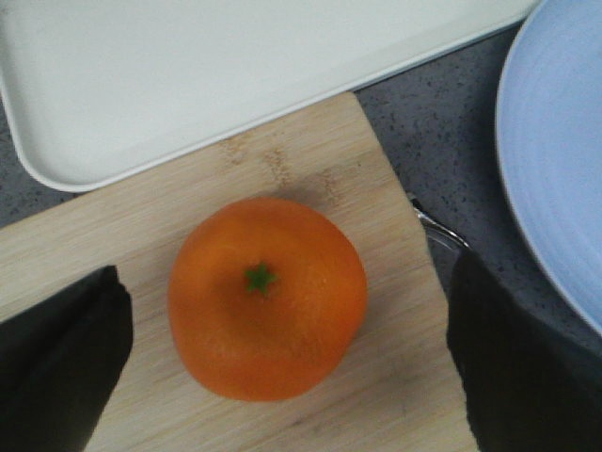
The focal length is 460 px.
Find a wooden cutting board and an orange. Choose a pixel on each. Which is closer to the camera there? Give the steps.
Wooden cutting board: at (393, 395), depth ≈ 19.8 cm
Orange: at (266, 296), depth ≈ 15.4 cm
Compare the depths: 15.4 < 19.8
Closer to the camera: orange
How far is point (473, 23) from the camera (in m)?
0.256
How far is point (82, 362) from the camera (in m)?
0.080
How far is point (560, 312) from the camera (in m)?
0.222
